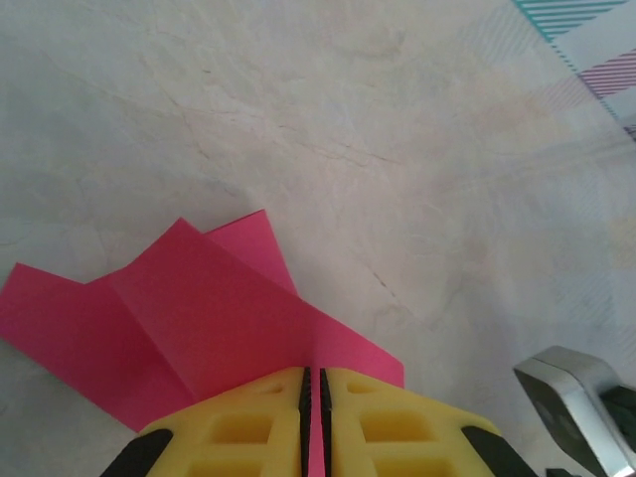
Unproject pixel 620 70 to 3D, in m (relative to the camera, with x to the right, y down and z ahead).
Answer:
(0.377, -0.208, 0.473)

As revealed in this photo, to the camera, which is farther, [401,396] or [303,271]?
[303,271]

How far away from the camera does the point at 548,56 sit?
1.244 feet

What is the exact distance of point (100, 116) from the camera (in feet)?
0.36

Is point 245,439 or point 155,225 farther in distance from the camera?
point 155,225

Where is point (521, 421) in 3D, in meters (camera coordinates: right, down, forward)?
(0.127, 0.111, 0.235)

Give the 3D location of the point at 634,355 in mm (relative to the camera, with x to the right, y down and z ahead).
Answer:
(344, 123, 412)

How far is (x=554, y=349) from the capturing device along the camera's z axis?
17.4 cm

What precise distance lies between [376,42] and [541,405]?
0.19 meters

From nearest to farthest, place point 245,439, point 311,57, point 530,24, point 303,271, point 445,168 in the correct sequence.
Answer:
point 245,439, point 303,271, point 311,57, point 445,168, point 530,24

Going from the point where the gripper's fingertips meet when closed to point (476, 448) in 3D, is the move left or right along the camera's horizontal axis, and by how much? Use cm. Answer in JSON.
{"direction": "right", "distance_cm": 2.3}

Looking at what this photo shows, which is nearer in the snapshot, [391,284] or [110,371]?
[110,371]

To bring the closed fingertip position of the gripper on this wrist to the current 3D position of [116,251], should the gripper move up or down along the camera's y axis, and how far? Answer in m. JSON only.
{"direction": "up", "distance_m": 0.032}

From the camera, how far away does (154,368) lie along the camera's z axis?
0.323 feet

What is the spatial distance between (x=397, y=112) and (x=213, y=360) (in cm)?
16.0

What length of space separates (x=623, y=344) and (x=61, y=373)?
0.49 metres

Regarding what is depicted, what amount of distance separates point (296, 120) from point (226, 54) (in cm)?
3.5

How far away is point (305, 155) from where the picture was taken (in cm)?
15.6

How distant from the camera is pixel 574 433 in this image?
0.15 m

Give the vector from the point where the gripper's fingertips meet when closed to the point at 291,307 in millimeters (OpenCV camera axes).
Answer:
(-6, -19, 2)

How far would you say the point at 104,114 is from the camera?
11.0 centimetres

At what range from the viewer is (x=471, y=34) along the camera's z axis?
0.27 m

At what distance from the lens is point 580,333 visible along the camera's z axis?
0.32 m

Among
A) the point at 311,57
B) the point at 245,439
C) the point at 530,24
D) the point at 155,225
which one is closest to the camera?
the point at 245,439

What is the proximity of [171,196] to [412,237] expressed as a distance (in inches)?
4.71

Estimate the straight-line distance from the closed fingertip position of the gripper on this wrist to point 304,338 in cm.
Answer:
1.2

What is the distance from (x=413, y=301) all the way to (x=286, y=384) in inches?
4.70
